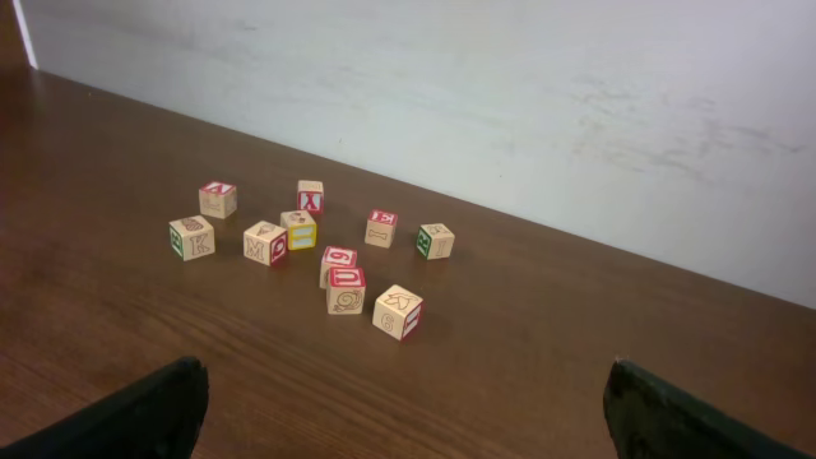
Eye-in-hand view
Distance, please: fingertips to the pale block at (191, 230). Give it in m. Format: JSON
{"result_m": 0.358}

